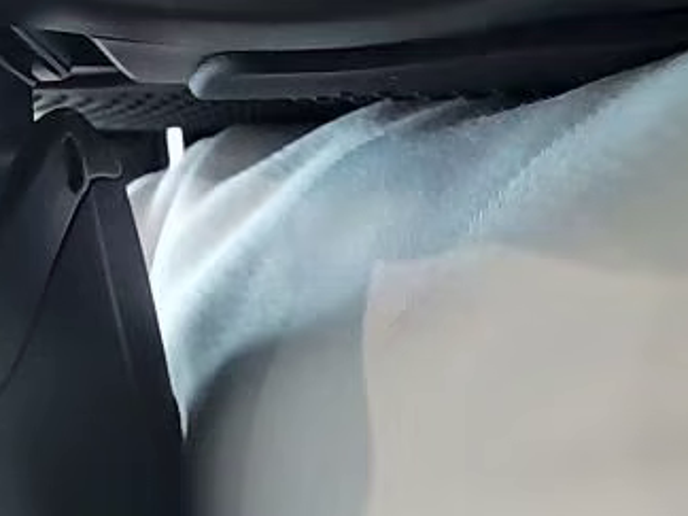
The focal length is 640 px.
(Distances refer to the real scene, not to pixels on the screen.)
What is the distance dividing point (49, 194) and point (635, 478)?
2.11 inches

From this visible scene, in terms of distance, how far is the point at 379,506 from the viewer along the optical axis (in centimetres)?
6.4

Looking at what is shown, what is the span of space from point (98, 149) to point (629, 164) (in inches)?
2.03

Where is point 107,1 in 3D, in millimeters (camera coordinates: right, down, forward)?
(-18, -20, 47)

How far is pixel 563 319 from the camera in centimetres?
6.2

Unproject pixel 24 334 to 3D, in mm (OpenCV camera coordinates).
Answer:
(-27, 7, 50)

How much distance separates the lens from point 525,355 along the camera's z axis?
0.208 feet

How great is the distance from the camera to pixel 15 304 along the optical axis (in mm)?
50

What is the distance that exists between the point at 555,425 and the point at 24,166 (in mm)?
52

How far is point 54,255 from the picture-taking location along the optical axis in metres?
0.06

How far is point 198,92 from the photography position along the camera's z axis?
0.07 m

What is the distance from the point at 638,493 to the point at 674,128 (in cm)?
3.1

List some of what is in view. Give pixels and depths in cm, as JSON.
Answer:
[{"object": "white cloth", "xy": [557, 415], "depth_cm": 6.0}]

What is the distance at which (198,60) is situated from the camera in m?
0.07

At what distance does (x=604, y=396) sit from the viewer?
58 millimetres
